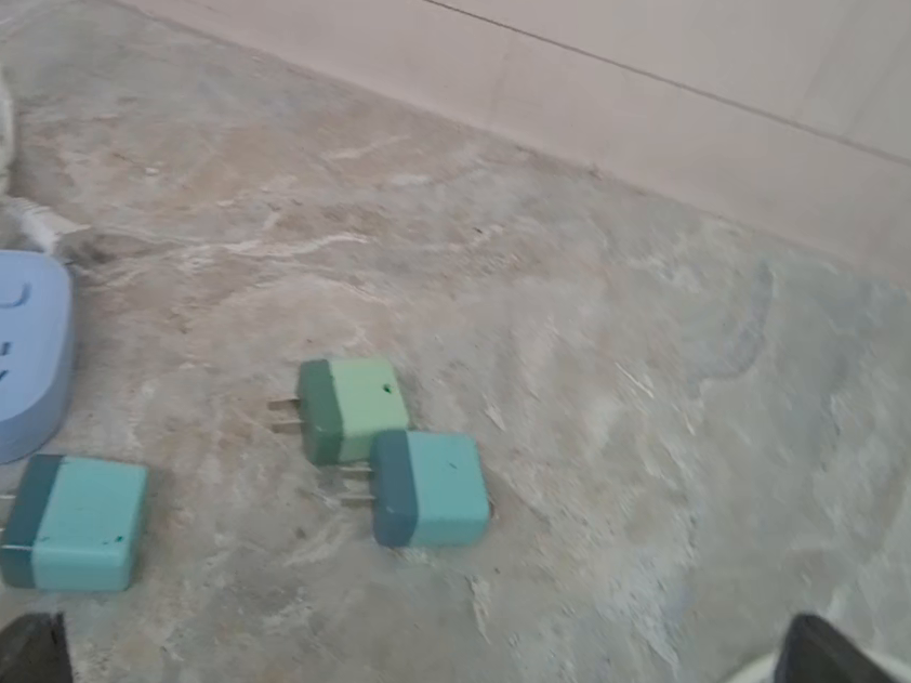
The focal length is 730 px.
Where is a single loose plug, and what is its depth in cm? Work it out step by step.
Position in the image: (75, 522)
Endpoints: (8, 517), (140, 533)
Apparent size = √((140 − 8)² + (533 − 517)²) = 133 px
True size ≈ 4.7 cm
Distance from the camera = focal length × true size ÷ apparent size = 730 × 4.7 ÷ 133 = 25.8 cm
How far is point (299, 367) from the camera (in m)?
0.38
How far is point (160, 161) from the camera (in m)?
0.48
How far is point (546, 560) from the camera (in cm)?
32.4
